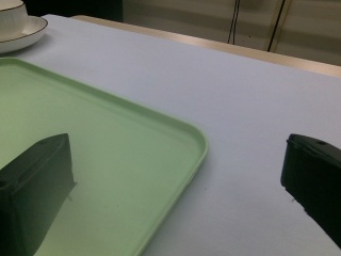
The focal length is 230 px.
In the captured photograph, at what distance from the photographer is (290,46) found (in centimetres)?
133.7

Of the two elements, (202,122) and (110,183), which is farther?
(202,122)

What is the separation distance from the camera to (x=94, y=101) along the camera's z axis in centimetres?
28.6

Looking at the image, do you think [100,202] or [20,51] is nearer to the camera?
[100,202]

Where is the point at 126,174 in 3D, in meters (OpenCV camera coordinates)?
(-0.039, 0.041, 0.202)

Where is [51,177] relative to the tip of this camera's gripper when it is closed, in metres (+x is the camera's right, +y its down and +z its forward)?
(-0.038, 0.009, -0.043)

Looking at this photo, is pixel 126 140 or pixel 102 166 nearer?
pixel 102 166

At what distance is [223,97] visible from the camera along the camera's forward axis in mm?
305

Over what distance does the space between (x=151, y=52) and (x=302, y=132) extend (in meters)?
0.273

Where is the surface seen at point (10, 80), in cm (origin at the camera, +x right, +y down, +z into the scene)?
(-23.4, -6.9, 32.1)

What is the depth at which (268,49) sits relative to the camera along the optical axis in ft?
4.565

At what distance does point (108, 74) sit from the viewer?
1.146ft

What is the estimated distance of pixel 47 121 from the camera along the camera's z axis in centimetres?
25.4

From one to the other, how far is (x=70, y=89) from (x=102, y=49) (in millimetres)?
151

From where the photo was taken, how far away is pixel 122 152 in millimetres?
222

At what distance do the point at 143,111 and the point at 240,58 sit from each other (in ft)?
0.750

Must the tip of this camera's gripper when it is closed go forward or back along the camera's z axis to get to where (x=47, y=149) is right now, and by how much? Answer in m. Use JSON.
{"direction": "back", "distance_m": 0.041}

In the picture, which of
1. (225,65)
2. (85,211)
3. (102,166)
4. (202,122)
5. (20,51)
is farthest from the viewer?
(20,51)

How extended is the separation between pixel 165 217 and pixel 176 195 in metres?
0.018

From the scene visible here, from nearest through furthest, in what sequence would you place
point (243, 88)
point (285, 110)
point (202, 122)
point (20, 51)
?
point (202, 122)
point (285, 110)
point (243, 88)
point (20, 51)

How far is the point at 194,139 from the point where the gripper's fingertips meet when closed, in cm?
12.3

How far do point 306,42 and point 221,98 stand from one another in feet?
4.143

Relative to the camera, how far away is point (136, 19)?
1.667m

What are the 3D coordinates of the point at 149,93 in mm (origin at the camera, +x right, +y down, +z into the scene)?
(-28, -46, 309)

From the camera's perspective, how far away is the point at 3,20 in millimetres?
381

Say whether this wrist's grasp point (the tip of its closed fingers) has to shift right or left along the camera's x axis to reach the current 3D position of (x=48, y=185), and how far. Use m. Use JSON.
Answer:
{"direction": "left", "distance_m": 0.039}
